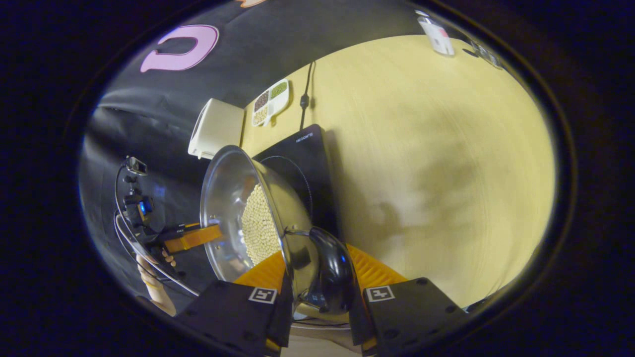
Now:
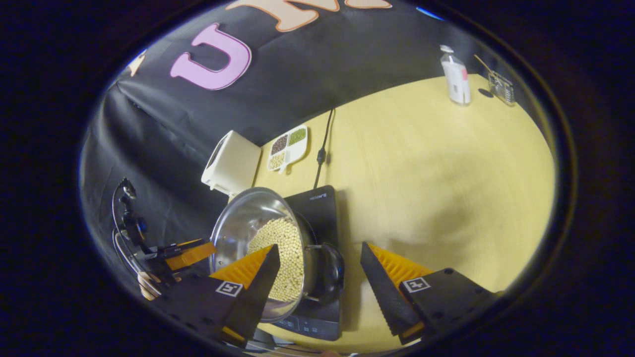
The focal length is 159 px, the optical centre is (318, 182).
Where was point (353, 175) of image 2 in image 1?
[341, 116]
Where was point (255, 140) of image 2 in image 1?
[237, 103]
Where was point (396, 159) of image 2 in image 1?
[383, 97]
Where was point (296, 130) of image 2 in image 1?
[277, 85]
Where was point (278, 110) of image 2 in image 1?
[255, 69]
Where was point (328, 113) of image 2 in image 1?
[308, 65]
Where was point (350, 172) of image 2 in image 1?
[336, 112]
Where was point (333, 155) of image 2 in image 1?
[317, 99]
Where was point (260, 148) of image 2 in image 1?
[243, 110]
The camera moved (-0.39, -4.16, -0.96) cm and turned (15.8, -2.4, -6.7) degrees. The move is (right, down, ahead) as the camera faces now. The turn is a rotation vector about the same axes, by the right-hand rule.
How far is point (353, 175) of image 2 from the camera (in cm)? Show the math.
Match in image 1: (341, 116)
Lens distortion: too large to triangulate
Depth by eye ≈ 32.6 cm
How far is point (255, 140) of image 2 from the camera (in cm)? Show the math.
Match in image 1: (237, 103)
Lens distortion: too large to triangulate
Depth by eye ≈ 60.1 cm
